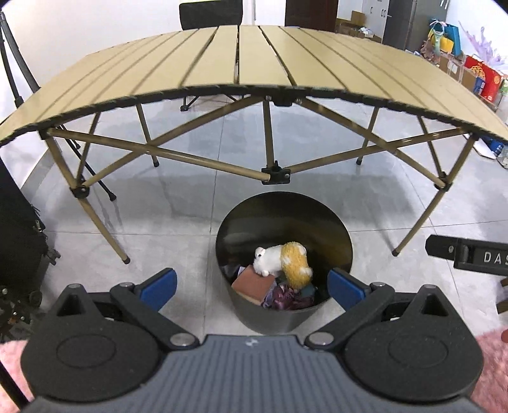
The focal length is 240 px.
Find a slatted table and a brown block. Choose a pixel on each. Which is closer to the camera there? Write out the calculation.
Slatted table: at (248, 60), depth ≈ 27.1 cm
Brown block: at (252, 283), depth ≈ 50.1 cm
Compare the depths: 27.1 < 50.1
Answer: slatted table
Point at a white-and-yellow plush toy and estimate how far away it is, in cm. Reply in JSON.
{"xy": [283, 259], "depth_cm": 48.8}
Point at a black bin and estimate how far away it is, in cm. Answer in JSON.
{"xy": [222, 235], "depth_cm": 38.8}
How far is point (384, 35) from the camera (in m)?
2.038
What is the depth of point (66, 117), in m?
0.213
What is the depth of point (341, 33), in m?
2.792
